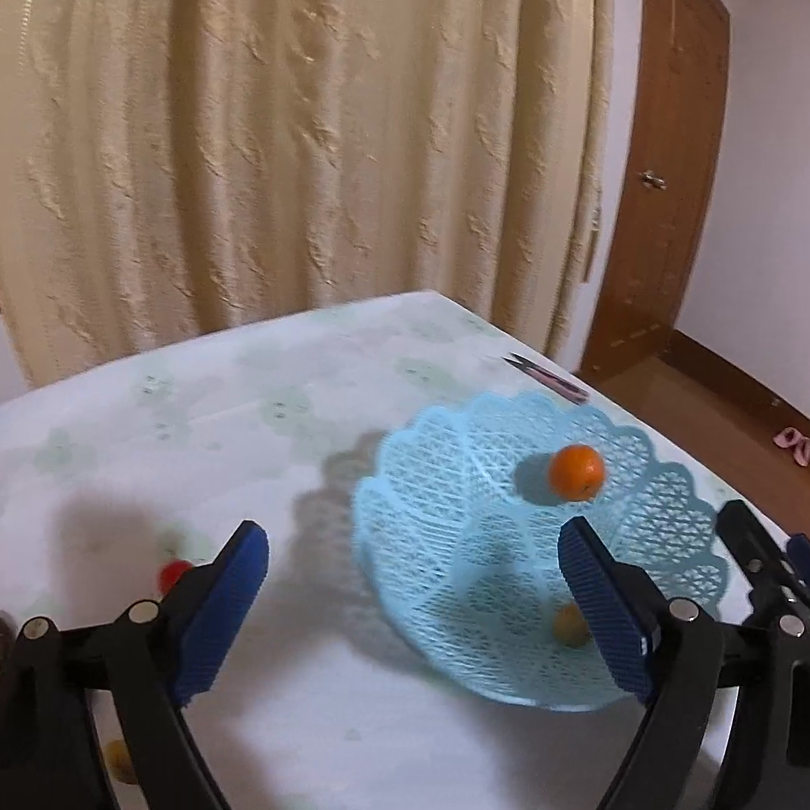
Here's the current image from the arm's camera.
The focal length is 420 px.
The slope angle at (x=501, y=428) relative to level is 57 deg.
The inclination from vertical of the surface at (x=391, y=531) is 36 deg.
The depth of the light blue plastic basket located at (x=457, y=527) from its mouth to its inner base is 4.9 centimetres.
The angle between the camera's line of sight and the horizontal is 37 deg.
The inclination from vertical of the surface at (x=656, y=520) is 41 deg.
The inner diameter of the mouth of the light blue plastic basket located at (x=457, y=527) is 19.9 centimetres.
